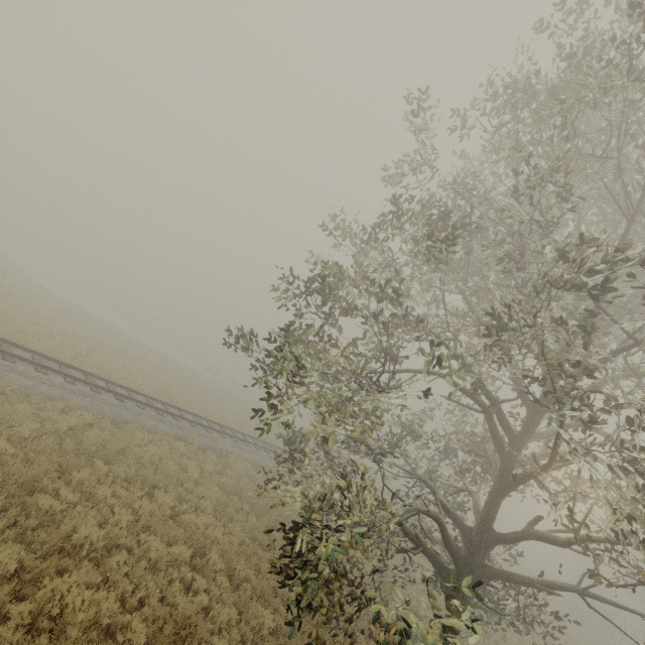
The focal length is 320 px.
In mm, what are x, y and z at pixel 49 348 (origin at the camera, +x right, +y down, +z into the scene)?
(-14344, 1352, 16969)

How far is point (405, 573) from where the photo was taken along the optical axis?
1659cm

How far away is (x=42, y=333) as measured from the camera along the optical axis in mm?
18453

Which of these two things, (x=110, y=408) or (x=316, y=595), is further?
(x=110, y=408)

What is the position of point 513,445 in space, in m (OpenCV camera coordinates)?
(5.21, 3.37, 8.80)

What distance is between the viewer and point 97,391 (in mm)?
14039

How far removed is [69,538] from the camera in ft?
20.7

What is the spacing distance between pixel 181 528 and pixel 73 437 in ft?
14.2

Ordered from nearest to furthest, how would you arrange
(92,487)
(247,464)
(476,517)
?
(92,487) → (476,517) → (247,464)

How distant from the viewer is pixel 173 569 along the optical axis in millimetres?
7410

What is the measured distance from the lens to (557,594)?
7281 millimetres

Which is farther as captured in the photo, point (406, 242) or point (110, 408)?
point (110, 408)

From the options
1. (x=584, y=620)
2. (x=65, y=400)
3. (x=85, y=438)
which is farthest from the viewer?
(x=584, y=620)

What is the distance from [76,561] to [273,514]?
299 inches

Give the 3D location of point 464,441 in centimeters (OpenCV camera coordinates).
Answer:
(542, 457, 1234)

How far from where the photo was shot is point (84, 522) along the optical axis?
22.0 feet

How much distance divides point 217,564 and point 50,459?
5.12m

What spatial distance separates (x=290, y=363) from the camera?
20.5ft

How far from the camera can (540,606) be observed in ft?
27.9

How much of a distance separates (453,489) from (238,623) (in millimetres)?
9693

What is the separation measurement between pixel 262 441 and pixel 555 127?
2387cm

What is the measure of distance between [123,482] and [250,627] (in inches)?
216

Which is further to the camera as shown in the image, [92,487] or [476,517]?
[476,517]
